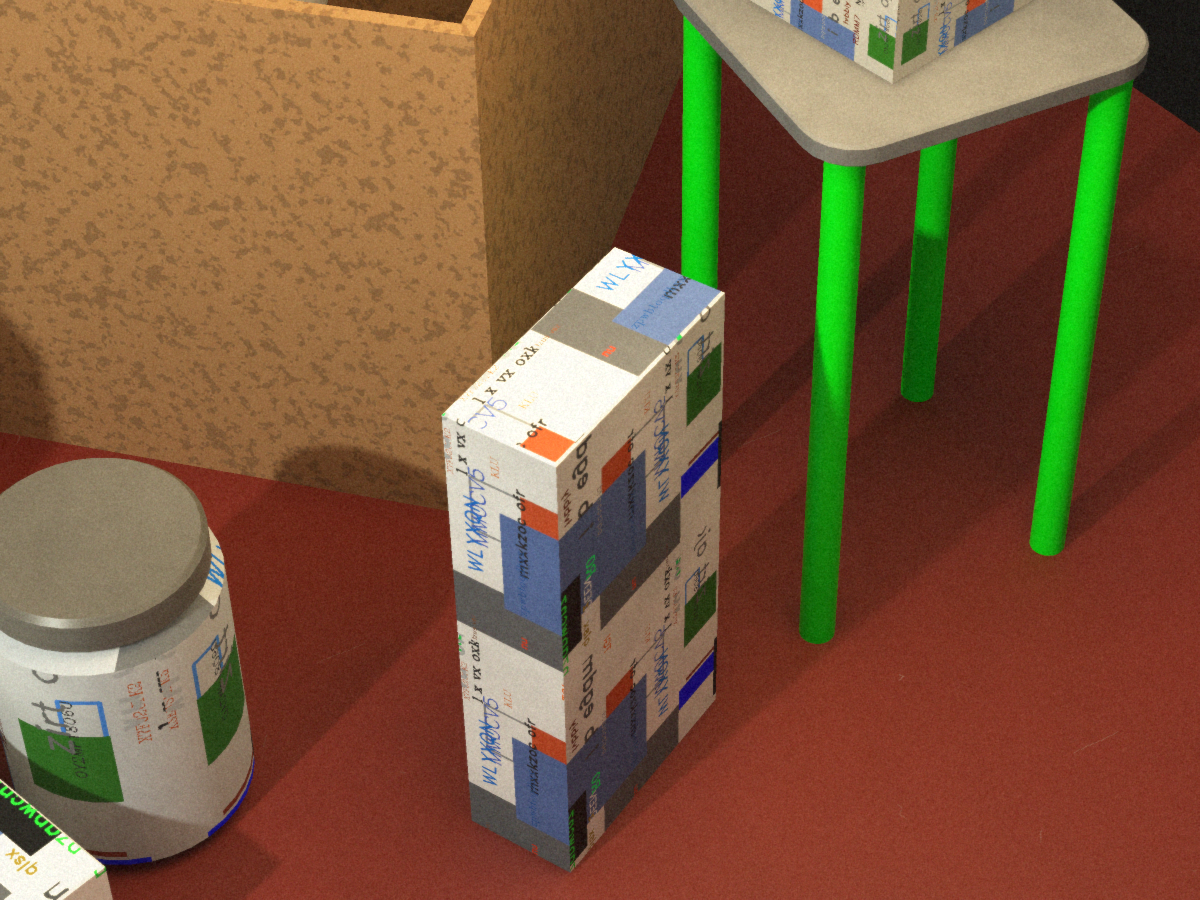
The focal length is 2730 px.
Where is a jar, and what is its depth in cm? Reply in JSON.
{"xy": [119, 660], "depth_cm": 84.1}
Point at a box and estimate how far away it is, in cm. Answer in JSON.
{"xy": [587, 551], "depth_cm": 81.7}
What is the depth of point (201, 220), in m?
0.961
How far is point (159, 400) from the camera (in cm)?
103.0
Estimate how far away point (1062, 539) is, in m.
1.006
